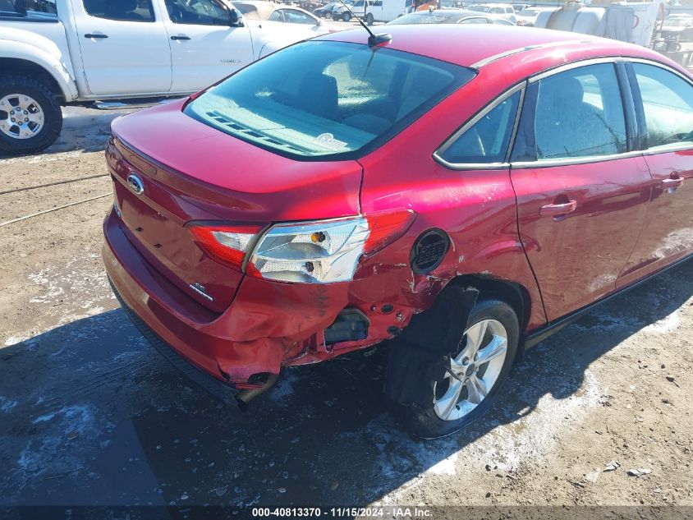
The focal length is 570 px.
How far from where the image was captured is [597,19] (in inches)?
569

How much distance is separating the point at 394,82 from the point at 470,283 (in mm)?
1015

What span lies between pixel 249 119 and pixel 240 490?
5.53 ft

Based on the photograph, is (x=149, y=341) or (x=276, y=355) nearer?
(x=276, y=355)

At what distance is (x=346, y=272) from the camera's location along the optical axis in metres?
2.06

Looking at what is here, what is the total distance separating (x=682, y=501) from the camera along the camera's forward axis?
256 cm

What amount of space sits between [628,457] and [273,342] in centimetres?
191

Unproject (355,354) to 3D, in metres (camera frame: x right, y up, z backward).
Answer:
(0.04, -0.43, -2.56)

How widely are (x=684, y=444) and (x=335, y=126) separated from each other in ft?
7.78

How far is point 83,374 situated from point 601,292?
2.95 meters

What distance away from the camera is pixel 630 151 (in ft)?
10.3

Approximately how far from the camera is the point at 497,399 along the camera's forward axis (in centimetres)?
308

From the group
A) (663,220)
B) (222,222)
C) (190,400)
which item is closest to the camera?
(222,222)

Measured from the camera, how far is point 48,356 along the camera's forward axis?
3.14m

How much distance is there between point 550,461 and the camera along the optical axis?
2719 mm

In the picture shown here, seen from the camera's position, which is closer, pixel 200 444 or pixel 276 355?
pixel 276 355

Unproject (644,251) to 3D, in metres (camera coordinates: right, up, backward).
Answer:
(1.83, 0.05, -3.46)

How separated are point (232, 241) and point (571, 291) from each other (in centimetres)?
194

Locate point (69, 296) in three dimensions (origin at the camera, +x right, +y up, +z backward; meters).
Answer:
(-1.82, -0.24, -3.71)

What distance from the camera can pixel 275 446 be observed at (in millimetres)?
2648

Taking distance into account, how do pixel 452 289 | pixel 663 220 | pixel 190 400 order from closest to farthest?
1. pixel 452 289
2. pixel 190 400
3. pixel 663 220

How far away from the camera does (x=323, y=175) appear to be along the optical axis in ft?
6.92
